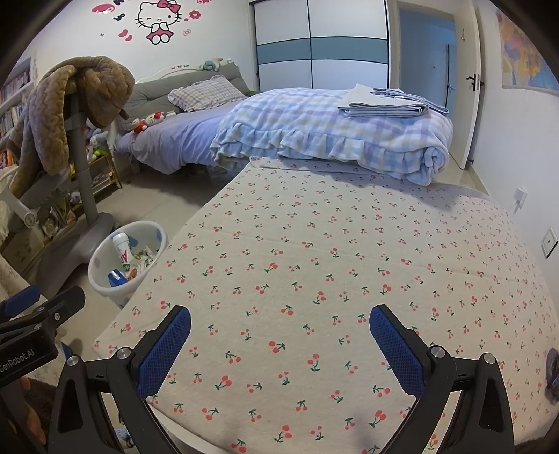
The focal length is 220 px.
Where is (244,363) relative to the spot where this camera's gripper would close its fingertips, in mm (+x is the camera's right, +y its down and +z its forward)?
(-37, 79, 60)

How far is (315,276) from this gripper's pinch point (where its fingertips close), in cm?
14.6

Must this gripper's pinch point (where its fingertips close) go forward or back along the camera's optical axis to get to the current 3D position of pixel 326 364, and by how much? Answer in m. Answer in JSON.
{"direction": "forward", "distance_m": 0.056}

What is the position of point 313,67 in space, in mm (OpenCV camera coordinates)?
(365, -2038, 1816)

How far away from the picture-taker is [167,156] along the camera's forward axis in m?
0.975

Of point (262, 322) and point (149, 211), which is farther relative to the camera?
point (149, 211)

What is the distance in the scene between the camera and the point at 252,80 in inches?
86.74

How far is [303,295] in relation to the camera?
0.249 m

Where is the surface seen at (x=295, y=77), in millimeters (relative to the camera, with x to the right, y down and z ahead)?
(171, -2036, 2007)

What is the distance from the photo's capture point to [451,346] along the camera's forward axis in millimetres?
171

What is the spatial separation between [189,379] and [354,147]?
1.598ft

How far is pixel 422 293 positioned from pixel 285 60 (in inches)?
112.75

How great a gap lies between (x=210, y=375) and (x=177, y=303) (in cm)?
10.5

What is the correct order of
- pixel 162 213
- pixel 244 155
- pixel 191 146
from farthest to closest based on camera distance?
pixel 162 213, pixel 191 146, pixel 244 155

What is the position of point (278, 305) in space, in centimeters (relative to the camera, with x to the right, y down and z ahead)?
(-0.3, 6.8, 24.0)

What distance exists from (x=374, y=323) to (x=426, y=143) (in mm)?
410

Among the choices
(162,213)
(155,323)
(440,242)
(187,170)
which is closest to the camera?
(155,323)

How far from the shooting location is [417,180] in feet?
1.319

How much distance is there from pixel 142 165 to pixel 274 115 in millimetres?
1670

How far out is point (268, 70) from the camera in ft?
6.892

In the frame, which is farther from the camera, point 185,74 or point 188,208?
point 185,74

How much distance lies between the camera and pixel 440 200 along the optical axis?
1.288ft

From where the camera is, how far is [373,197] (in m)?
0.402

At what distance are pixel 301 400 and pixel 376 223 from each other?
293 millimetres

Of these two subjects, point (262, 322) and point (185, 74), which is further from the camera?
point (185, 74)

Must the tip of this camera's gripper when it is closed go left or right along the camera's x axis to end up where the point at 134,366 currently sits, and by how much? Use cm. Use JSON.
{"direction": "left", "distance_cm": 5.6}

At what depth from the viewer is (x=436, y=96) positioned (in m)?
2.210
